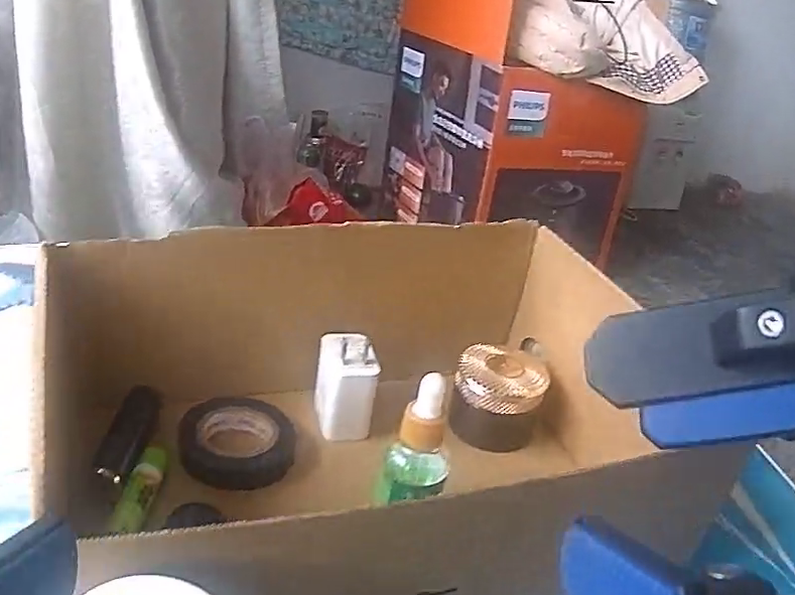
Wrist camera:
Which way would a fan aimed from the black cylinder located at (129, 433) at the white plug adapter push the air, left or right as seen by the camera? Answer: right
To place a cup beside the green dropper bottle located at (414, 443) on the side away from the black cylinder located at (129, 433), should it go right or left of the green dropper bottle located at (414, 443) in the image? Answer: right
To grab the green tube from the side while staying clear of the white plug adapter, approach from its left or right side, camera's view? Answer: left
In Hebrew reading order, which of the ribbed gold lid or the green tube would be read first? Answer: the ribbed gold lid
